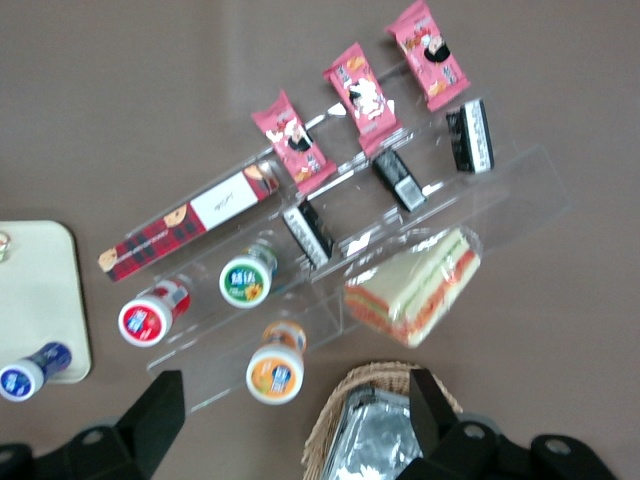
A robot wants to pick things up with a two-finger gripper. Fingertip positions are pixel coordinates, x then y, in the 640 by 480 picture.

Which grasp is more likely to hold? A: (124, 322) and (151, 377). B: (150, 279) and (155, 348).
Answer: B

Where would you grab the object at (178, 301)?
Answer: [[132, 289], [175, 337]]

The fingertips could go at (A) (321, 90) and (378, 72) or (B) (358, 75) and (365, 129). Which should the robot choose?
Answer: A

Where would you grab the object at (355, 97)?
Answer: [[339, 116], [385, 88]]

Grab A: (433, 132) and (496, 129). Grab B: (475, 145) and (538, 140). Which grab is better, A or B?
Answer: A

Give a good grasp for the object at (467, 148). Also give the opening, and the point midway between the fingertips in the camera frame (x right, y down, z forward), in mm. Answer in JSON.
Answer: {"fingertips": [[438, 142], [494, 131]], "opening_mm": 65, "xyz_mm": [163, -119, 441]}

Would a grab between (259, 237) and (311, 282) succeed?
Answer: No

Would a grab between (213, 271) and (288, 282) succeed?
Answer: Yes

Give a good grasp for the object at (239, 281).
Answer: [[224, 254], [276, 295]]

